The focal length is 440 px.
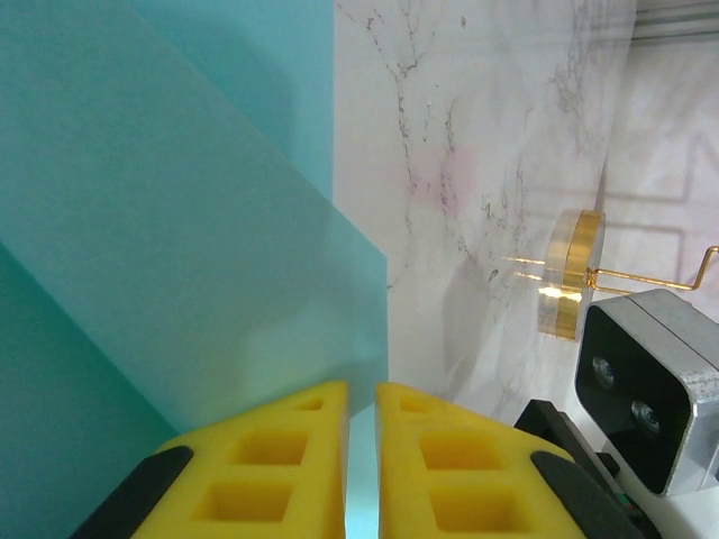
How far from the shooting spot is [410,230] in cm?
14.4

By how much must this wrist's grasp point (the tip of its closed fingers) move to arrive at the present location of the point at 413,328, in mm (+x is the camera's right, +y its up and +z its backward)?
(19, 8, -65)

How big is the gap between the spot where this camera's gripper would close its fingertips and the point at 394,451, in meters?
0.033

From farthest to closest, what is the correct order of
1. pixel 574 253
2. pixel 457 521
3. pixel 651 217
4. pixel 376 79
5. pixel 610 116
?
pixel 651 217 → pixel 610 116 → pixel 574 253 → pixel 376 79 → pixel 457 521

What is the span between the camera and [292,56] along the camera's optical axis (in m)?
0.086

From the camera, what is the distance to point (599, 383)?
144 millimetres

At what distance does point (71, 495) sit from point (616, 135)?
2.425 feet

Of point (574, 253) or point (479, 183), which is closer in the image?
point (479, 183)

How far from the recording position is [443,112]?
0.147 m

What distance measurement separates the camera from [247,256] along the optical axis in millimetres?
80

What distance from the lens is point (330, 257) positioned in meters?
0.101

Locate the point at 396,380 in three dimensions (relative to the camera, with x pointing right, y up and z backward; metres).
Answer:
(0.013, -0.040, -0.156)

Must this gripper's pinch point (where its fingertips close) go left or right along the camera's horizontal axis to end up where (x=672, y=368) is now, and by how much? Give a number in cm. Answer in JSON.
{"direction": "right", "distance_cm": 7.8}

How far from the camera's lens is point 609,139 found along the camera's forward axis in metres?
0.578

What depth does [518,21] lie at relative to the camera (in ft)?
0.638

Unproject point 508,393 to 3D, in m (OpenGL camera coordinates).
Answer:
(0.113, -0.095, -0.330)

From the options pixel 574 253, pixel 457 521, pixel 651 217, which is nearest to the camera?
pixel 457 521

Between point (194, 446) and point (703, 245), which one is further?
point (703, 245)

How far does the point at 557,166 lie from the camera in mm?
329

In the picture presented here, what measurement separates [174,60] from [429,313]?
12.9 cm

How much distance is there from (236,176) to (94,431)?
0.046 metres

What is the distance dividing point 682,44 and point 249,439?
78.0cm

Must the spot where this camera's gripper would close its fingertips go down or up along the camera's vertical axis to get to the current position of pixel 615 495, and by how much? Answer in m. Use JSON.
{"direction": "down", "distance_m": 0.046}

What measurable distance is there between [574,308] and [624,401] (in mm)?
361

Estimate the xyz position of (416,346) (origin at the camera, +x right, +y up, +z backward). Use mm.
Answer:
(22, -30, -165)

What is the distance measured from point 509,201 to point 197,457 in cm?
21.1

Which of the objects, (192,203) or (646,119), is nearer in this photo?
(192,203)
